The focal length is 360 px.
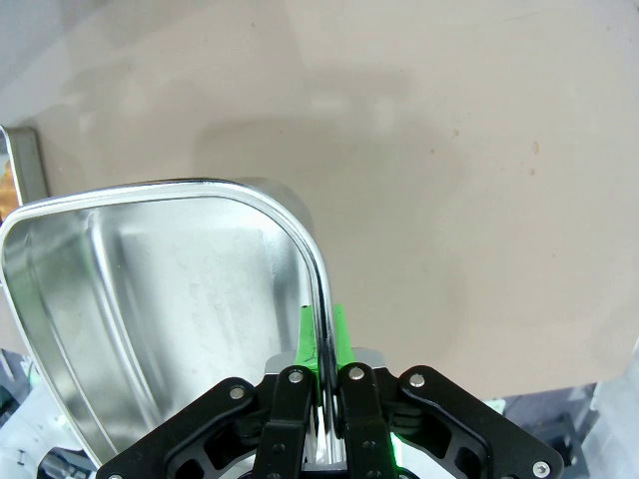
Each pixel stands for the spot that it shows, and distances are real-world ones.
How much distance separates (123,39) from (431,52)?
28.4 centimetres

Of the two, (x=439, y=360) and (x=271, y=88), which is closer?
(x=271, y=88)

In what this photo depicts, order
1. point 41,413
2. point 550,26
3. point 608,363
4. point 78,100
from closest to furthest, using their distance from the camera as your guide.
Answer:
point 550,26
point 78,100
point 608,363
point 41,413

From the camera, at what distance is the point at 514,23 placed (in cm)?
24.2

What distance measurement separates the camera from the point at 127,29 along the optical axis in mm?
266

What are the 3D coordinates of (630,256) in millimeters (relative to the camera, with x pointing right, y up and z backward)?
(354, -11, -303)

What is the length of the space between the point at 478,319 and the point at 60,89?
1.660ft

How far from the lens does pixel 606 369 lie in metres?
0.36

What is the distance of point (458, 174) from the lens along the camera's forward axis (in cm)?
29.5

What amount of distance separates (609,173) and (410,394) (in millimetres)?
343

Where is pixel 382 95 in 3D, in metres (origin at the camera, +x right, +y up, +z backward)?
(0.052, 0.125, -0.278)

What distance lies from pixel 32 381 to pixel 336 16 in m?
0.97

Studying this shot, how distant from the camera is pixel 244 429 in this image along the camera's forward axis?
0.317 ft

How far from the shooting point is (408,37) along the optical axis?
25.8cm

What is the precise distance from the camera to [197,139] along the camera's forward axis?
30.1 centimetres

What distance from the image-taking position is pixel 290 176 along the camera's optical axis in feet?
1.01

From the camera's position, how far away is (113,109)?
0.29 meters

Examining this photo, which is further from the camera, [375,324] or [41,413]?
[41,413]

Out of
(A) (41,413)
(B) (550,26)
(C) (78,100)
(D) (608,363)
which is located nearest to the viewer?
(B) (550,26)

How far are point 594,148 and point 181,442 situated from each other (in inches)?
15.25

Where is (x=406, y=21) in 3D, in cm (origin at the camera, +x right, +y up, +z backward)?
(7.2, 18.6, -25.3)

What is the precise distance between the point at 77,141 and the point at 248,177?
0.20 metres

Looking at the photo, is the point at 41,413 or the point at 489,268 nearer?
the point at 489,268
